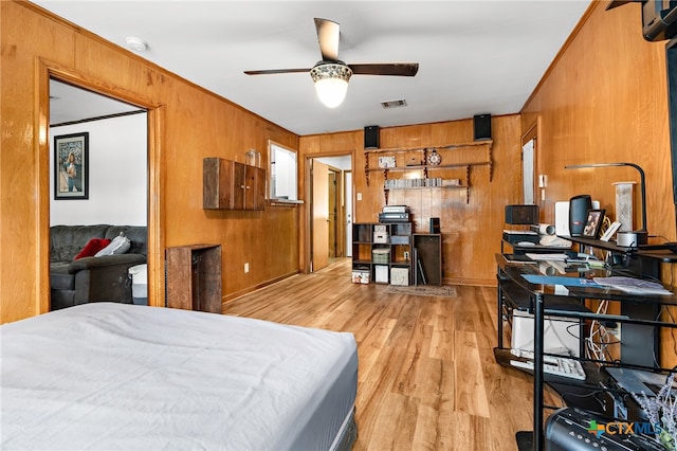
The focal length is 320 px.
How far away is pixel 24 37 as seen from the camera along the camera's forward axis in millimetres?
2066

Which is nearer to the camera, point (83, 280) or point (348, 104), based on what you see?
point (83, 280)

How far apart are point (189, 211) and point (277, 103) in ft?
5.68

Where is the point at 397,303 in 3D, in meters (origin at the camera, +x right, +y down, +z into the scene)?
(0.70, 0.92, 3.75)

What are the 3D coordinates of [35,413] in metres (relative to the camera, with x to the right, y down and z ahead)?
(-0.71, 0.44, 0.74)

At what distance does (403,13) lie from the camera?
2219 millimetres

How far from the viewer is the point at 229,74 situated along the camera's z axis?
3172 mm

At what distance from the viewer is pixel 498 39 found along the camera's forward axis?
2.58 metres

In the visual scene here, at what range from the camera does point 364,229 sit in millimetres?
5172

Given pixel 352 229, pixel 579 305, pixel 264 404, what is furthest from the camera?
pixel 352 229

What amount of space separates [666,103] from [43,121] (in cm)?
359

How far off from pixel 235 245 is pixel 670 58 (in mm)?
3963

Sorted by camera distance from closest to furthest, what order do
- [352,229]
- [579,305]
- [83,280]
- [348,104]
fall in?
[579,305] → [83,280] → [348,104] → [352,229]

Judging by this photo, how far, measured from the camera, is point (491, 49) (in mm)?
2730

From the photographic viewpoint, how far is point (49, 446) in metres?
0.64

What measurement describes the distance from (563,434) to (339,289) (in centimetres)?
357

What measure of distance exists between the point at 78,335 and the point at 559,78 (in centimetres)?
378

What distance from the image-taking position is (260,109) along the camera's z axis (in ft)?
14.0

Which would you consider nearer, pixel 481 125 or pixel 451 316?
pixel 451 316

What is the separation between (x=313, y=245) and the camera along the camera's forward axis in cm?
582

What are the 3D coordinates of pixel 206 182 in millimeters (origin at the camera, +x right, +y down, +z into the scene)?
(-1470, -478, 3525)

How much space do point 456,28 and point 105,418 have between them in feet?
9.67

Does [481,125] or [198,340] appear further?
[481,125]
